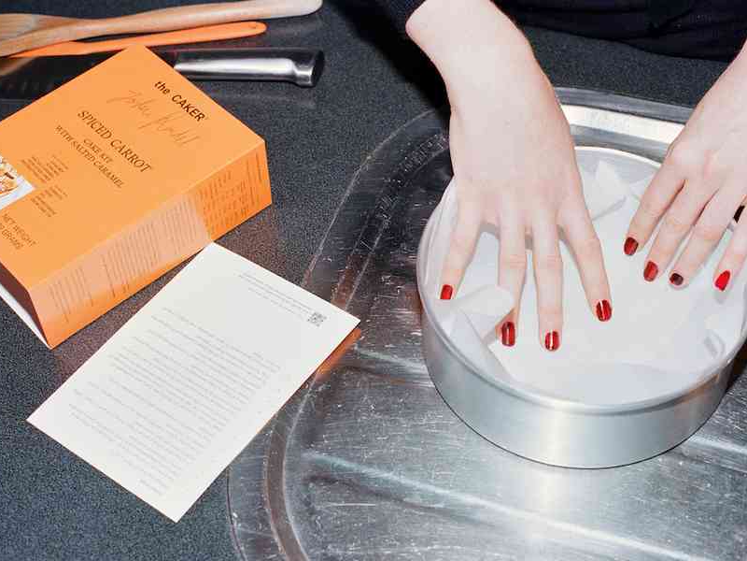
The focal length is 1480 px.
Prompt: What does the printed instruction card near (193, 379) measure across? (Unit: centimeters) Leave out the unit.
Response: 10.6

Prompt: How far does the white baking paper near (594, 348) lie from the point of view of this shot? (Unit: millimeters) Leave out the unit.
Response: 889

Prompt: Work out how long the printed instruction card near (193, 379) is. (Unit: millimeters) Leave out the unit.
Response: 174

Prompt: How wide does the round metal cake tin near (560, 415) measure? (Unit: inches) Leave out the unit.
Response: 7.2

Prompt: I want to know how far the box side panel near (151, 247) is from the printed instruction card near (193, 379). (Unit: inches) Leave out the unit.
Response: 3.6

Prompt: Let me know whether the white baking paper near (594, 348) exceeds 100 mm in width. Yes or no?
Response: Yes

